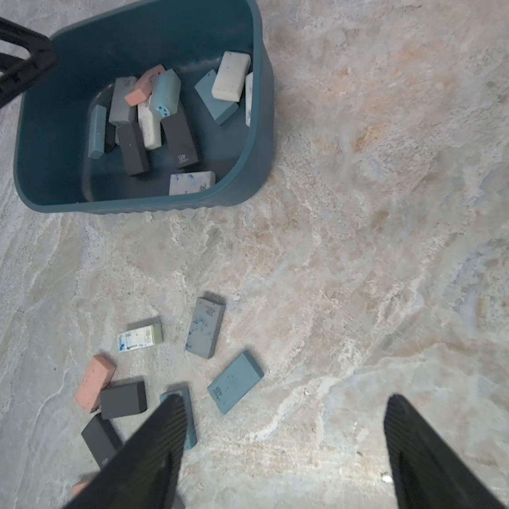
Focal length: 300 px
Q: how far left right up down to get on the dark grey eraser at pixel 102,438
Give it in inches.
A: left 6.8 inches, then down 7.5 inches
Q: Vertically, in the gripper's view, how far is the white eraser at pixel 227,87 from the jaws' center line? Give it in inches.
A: up 3.2 inches
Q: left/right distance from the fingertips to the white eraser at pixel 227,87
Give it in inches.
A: left 2.2 inches
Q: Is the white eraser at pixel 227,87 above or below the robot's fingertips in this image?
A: above
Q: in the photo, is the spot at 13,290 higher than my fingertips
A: yes
